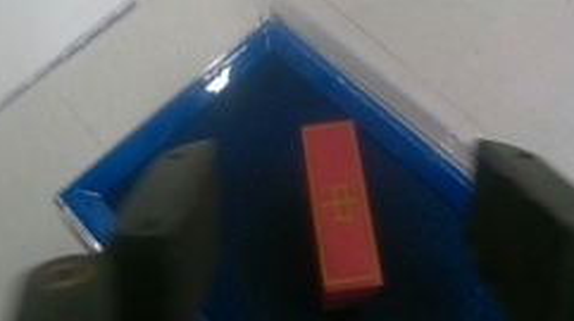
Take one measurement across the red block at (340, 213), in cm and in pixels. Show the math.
Real size ≈ 1.3 cm
Opposite edges: (314, 217), (371, 210)
Size in the image = √((371 - 314)² + (217 - 210)²) = 57 px
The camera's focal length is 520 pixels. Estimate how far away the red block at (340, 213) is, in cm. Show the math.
Depth = focal length × real size / size in the image = 520 × 1.3 / 57 = 11.9 cm
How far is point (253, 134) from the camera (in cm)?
14.7
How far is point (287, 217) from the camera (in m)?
0.138
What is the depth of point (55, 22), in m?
0.184
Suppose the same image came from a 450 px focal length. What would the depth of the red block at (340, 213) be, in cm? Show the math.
Depth = focal length × real size / size in the image = 450 × 1.3 / 57 = 10.3 cm
